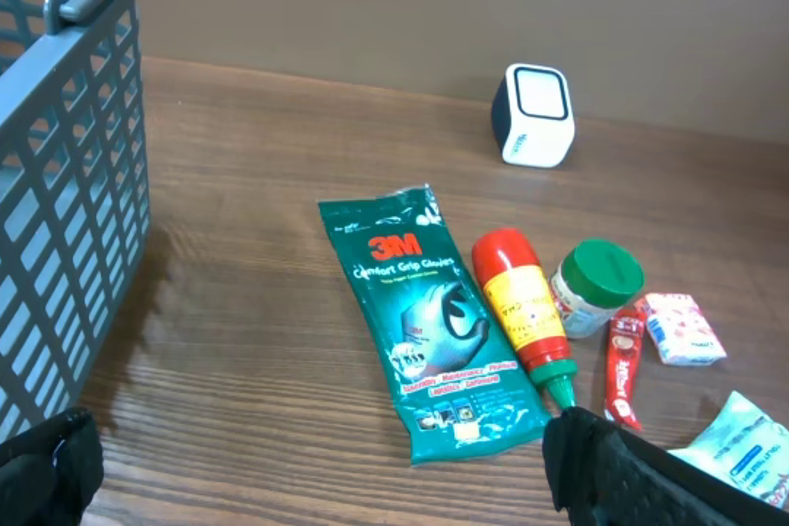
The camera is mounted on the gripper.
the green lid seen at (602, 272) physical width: 6.3 cm.
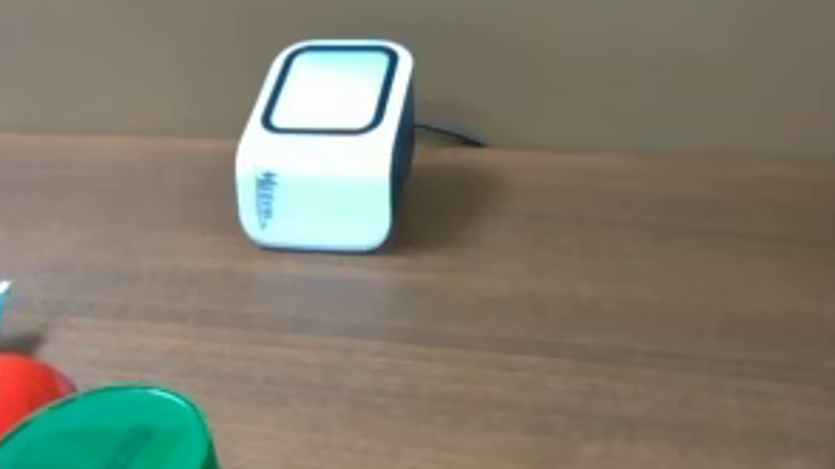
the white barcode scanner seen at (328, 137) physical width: 9.6 cm.
